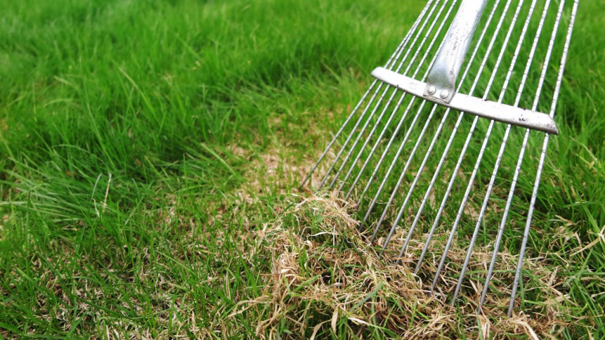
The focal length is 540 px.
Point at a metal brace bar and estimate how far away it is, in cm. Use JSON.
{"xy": [473, 103], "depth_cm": 54.3}
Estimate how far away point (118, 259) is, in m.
0.606
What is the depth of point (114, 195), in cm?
68.9
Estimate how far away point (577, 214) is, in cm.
58.5
